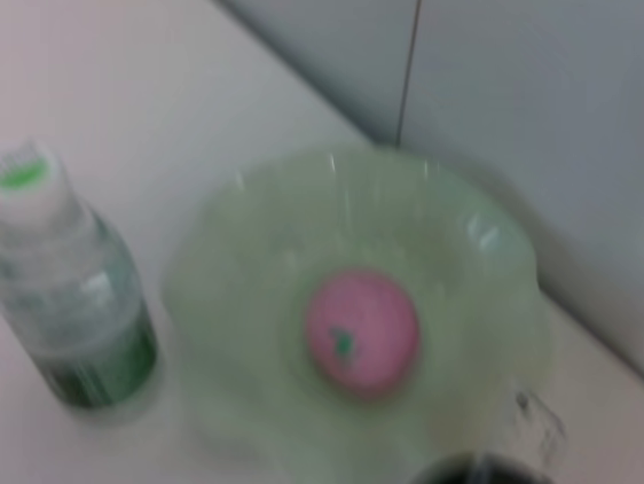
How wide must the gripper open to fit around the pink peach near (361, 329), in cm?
It measures about 6.7 centimetres.

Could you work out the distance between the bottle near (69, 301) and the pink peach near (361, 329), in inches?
About 5.9 inches apart.

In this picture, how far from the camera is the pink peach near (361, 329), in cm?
38.0 centimetres.

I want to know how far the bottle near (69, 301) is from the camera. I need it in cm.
30.3 centimetres, roughly.

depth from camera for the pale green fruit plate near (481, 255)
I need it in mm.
Approximately 432 millimetres.

